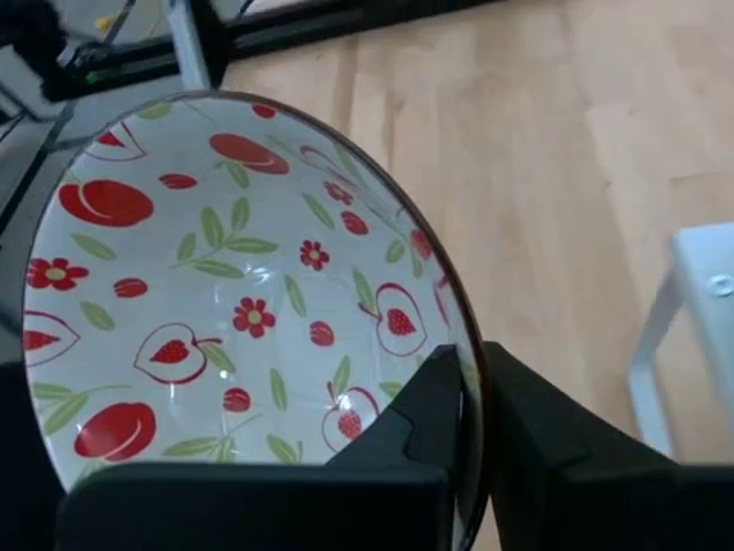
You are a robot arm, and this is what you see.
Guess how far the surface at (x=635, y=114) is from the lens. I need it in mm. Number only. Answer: 436
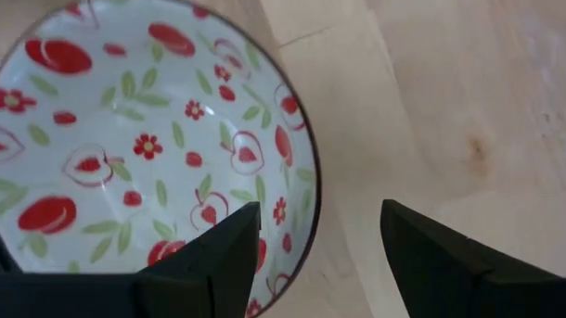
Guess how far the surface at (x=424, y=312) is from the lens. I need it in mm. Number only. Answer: 75
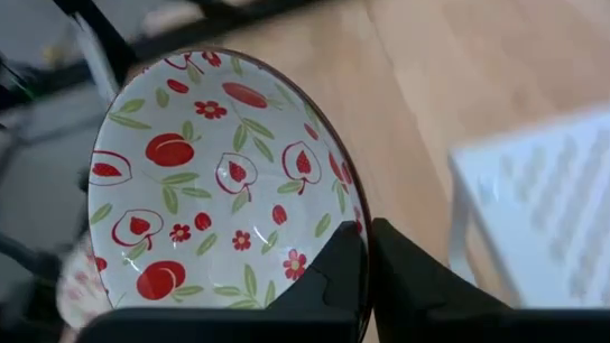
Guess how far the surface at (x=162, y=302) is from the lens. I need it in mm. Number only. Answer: 153
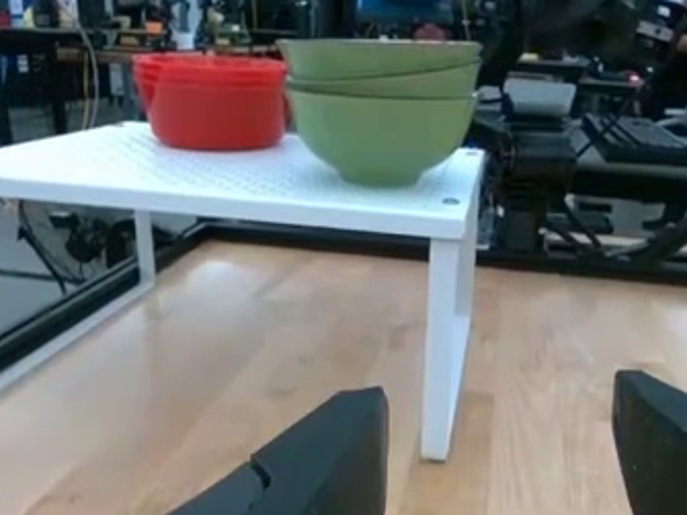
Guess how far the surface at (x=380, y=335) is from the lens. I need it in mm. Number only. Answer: 568
